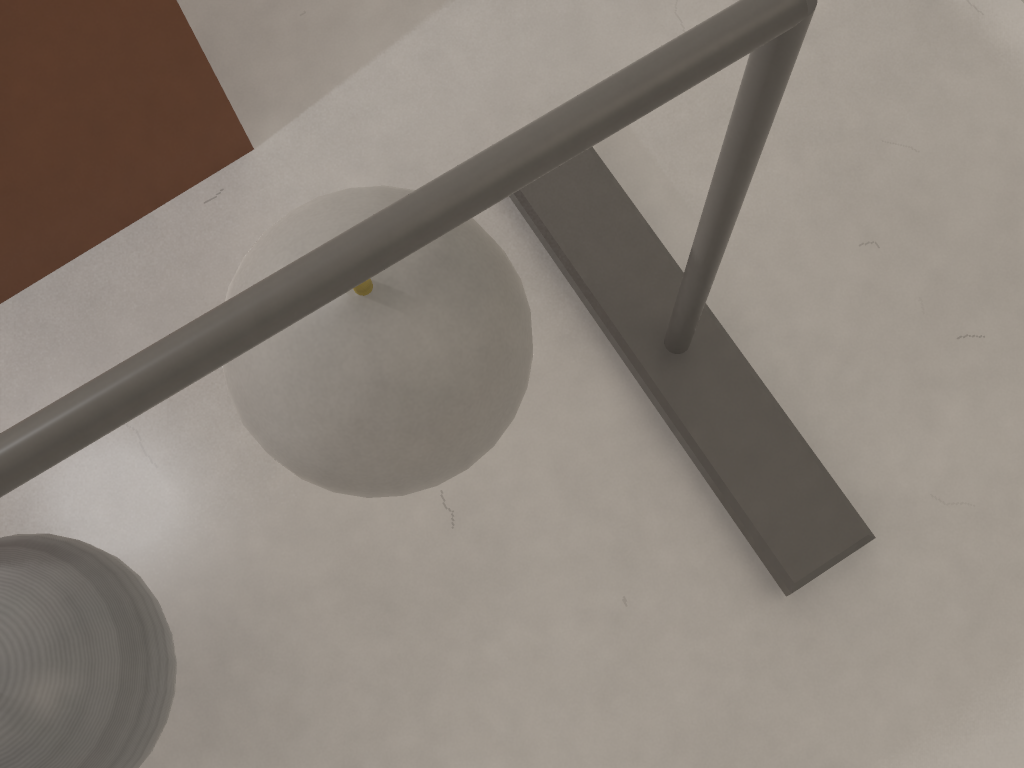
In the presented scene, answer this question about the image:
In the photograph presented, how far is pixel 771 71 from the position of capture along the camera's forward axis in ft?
0.66

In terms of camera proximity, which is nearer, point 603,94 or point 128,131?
point 603,94

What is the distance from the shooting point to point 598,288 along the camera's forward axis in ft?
1.19

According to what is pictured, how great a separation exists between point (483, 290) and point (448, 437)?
0.083 ft

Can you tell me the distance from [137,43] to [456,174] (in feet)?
0.58

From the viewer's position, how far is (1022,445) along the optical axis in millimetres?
357

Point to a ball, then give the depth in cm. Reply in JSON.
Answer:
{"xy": [386, 357], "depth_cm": 18.8}

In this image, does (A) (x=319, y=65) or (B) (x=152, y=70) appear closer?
(B) (x=152, y=70)

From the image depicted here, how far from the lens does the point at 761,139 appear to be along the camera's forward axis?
22.5 centimetres

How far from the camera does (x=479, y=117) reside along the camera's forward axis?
1.291 feet

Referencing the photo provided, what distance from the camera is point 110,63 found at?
0.32 meters

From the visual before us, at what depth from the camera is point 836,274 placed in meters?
0.37

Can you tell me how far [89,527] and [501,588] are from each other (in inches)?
5.02

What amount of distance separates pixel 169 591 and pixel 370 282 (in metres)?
0.20

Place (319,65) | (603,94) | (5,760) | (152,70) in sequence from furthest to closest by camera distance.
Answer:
(319,65), (152,70), (5,760), (603,94)

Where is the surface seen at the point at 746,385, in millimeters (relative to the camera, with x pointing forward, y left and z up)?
(353, -70, 0)

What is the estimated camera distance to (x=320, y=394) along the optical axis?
19.0cm

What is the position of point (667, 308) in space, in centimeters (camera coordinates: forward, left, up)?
(36.0, -4.8, 2.3)
